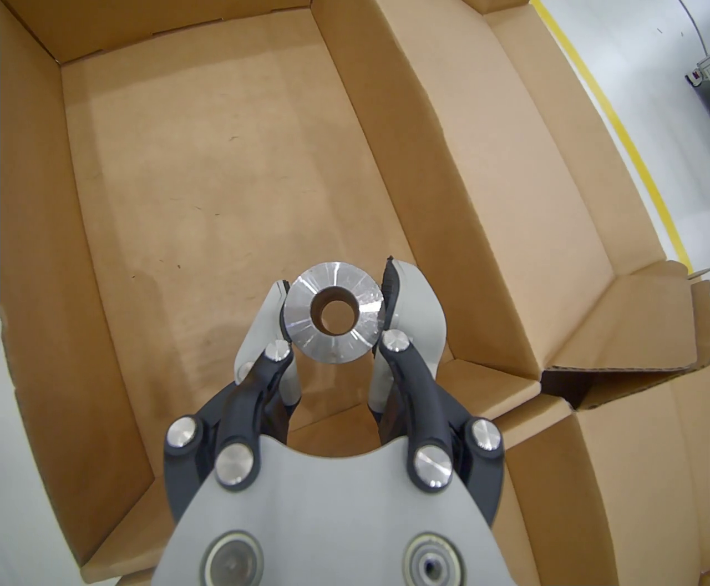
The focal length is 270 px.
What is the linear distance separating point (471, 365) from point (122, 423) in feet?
0.676

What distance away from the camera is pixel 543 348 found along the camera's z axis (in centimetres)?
12.3

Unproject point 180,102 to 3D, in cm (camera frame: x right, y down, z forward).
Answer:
(-11.8, -12.8, 18.4)

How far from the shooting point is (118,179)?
0.564ft

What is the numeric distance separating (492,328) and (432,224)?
6.8 centimetres

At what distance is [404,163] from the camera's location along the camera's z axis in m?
0.165

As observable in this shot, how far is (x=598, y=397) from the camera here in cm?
11.6

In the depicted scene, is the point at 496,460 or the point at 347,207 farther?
the point at 347,207

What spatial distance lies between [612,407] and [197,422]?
0.204 m

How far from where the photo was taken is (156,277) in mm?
167

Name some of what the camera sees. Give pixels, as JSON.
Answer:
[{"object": "metal ring", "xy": [302, 324]}]

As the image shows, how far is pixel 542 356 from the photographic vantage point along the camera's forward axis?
12.1cm

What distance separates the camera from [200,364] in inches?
6.43

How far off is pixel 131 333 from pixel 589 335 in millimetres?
270

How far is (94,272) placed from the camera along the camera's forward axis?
0.532 ft

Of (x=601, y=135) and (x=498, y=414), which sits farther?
(x=601, y=135)

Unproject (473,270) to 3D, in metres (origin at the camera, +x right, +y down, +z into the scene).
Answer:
(0.068, -0.006, 0.139)

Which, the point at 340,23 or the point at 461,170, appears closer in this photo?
the point at 461,170
